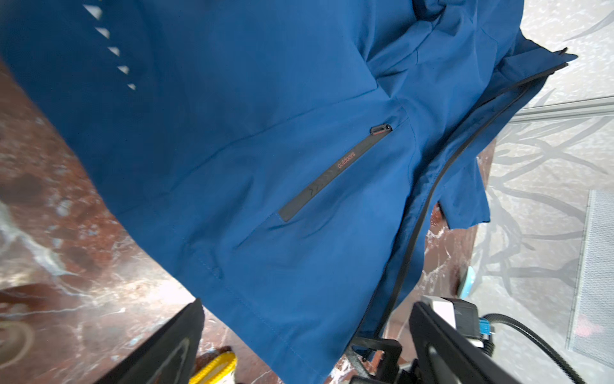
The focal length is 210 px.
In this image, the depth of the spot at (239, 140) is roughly 0.154 meters.
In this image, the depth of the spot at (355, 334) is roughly 0.255 meters.
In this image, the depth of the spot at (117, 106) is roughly 0.123 meters.
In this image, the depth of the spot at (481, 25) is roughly 0.295 meters.
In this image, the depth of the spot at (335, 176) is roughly 0.230 meters.
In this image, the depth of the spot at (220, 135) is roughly 0.145 meters.
